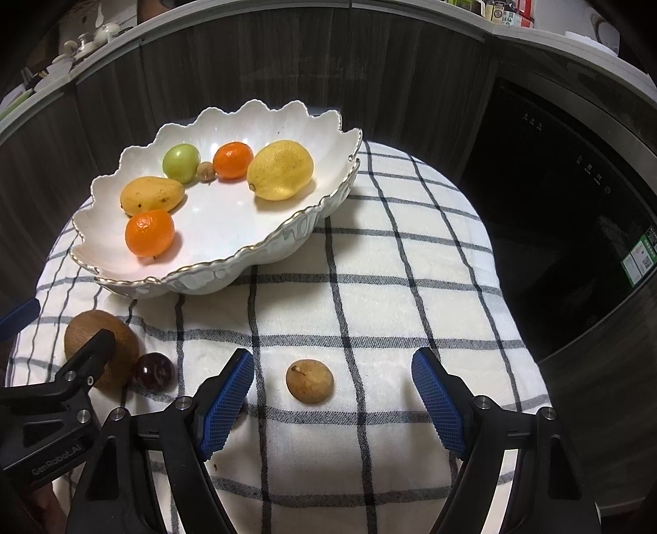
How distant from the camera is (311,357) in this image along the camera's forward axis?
15.6 centimetres

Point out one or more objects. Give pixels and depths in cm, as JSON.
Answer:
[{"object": "kiwi", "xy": [119, 333], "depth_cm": 12.0}, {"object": "dark cherry", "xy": [155, 370], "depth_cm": 12.1}, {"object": "white scalloped bowl", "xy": [263, 251], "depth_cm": 13.4}, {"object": "small brown longan", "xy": [309, 380], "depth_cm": 12.7}, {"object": "checked cloth", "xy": [390, 288], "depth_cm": 19.0}]

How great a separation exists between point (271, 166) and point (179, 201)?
115 millimetres

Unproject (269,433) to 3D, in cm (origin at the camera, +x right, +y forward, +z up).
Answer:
(-3.7, 12.6, -8.8)

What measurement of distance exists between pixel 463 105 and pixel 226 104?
675 millimetres

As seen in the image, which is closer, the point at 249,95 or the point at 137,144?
the point at 249,95

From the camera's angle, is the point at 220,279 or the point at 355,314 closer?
the point at 220,279

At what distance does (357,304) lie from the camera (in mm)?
181

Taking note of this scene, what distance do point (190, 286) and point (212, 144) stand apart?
0.246m

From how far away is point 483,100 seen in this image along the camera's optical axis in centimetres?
47.8

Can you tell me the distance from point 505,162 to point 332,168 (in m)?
0.529

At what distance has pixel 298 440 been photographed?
4.91 inches

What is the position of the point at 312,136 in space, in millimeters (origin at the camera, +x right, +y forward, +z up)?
(-22, 249, 163)

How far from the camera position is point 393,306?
7.12 inches

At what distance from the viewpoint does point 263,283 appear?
18.6 cm

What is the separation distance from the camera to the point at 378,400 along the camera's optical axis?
0.141 meters

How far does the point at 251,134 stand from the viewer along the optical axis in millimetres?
276

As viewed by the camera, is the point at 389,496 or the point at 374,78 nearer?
the point at 389,496
